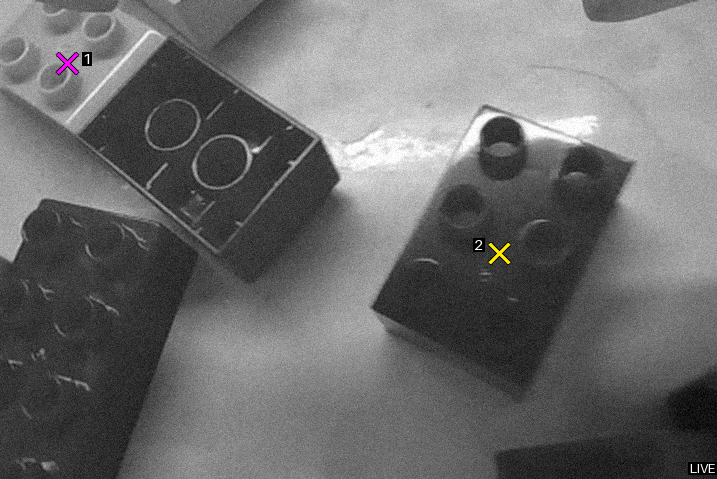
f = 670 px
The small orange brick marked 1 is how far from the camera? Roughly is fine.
6 inches
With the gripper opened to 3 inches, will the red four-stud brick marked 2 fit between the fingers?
Yes
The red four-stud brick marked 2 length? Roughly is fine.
2 inches
